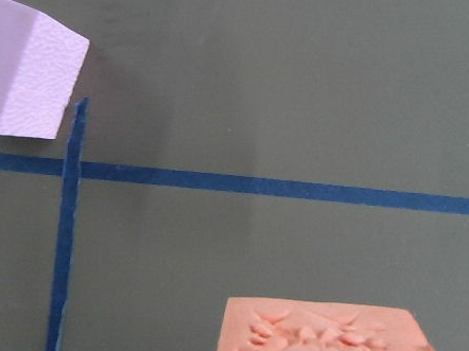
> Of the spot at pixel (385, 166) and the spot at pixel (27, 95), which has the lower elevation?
The spot at pixel (385, 166).
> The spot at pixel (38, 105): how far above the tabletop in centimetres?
Approx. 3.3 centimeters.
